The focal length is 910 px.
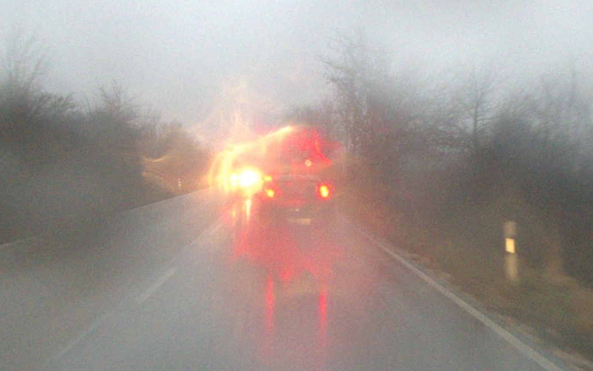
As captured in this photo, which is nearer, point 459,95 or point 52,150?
point 459,95

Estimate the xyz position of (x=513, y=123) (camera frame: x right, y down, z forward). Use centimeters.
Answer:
(614, -166, 2568)

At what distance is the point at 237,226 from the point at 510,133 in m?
10.1

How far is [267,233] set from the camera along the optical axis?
18.7 meters

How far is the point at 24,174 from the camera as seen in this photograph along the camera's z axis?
35844 mm

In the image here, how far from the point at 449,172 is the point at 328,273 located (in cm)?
1327

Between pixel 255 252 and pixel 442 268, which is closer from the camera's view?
pixel 442 268

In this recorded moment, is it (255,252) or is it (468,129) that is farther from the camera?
(468,129)

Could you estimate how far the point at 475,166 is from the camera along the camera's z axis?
27.6m

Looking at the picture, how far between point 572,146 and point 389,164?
28182 millimetres

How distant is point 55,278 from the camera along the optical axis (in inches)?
518

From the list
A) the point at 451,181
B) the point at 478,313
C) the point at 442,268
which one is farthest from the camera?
the point at 451,181

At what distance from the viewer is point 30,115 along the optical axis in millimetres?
36365

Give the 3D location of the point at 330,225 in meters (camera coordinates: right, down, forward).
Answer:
(0.70, 0.78, 18.66)

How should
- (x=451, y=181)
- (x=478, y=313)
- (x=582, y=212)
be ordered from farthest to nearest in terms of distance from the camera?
(x=451, y=181) → (x=582, y=212) → (x=478, y=313)

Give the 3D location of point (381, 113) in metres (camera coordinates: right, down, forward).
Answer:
(4.46, -3.58, 47.62)

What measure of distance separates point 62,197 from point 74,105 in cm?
963

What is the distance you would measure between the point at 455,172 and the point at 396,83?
16838 millimetres

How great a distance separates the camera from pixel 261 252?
18.6 metres

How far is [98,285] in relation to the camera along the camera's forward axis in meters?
12.6

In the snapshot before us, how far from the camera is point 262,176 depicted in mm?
49846

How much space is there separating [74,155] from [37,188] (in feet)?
33.1

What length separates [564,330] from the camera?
9174 mm
